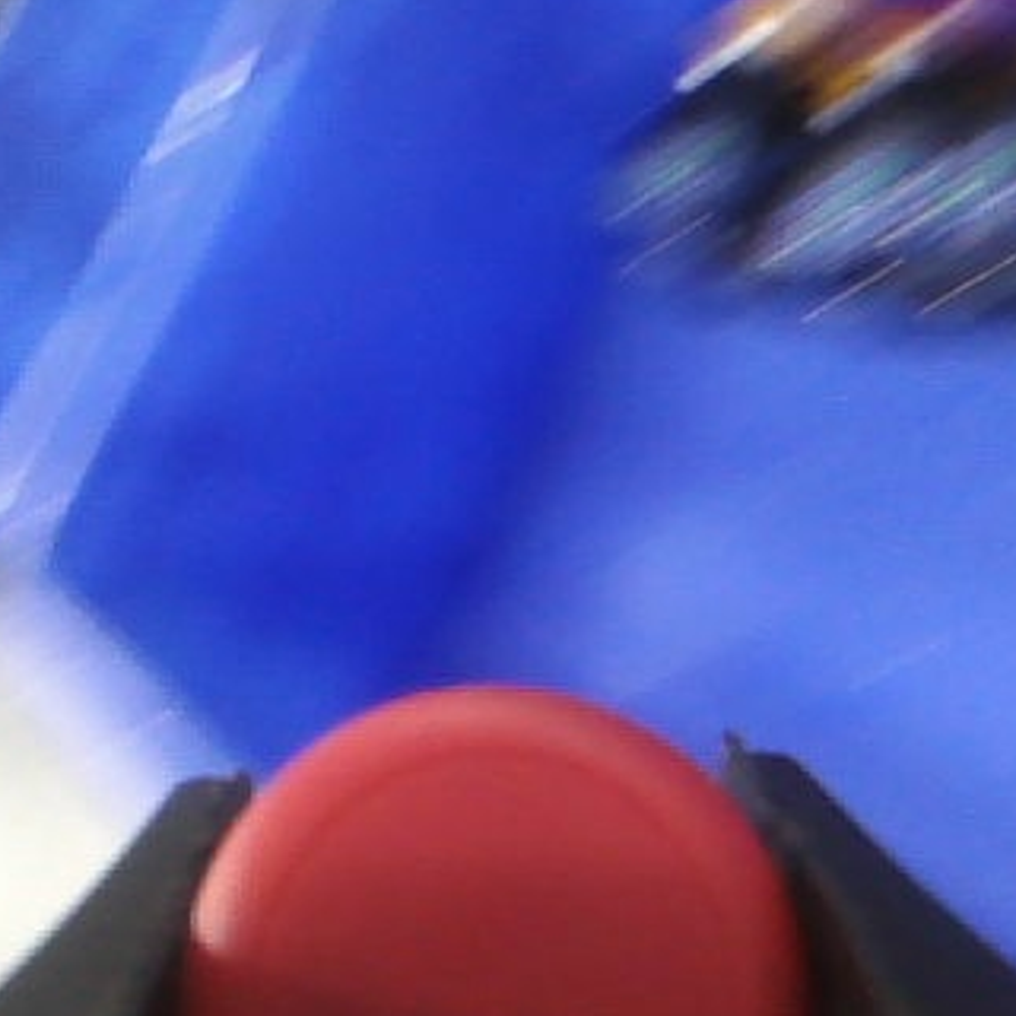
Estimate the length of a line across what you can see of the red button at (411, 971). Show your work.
Real size ~ 3.5 cm
Opposite edges: (188, 971), (801, 971)
Apparent size = 801 - 188 = 613 px
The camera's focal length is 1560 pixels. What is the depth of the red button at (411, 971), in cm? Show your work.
Distance from the camera = focal length * real size / apparent size = 1560 * 3.5 / 613 = 8.9 cm
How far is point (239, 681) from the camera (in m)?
0.537
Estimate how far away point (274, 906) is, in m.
0.092
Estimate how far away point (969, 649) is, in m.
0.406
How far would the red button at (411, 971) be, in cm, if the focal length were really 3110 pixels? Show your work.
Distance from the camera = focal length * real size / apparent size = 3110 * 3.5 / 613 = 17.8 cm
